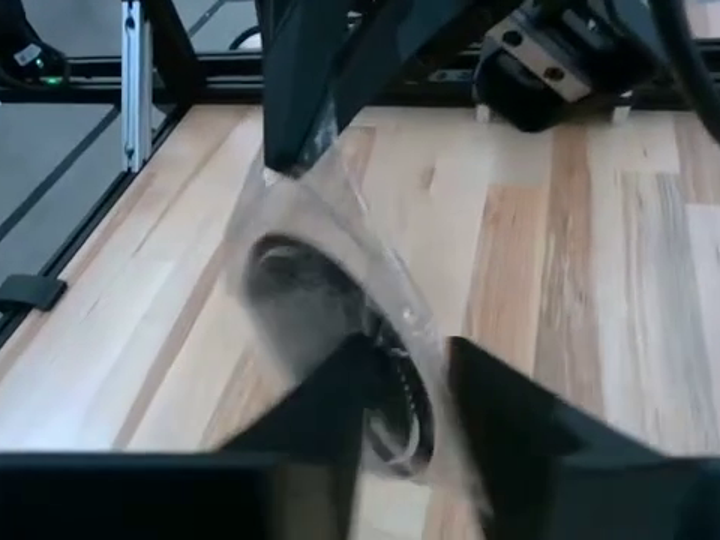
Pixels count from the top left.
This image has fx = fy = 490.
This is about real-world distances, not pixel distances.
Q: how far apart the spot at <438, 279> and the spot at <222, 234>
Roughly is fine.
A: About 181mm apart.
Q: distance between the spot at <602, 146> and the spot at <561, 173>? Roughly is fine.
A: Roughly 44mm in a straight line.
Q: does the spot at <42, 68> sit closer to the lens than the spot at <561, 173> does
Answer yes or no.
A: no
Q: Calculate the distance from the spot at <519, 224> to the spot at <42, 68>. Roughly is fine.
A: Around 590mm.
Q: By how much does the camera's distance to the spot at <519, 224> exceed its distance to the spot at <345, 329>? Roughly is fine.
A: 225mm behind.
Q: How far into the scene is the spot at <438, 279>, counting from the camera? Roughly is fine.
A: 326mm, roughly.
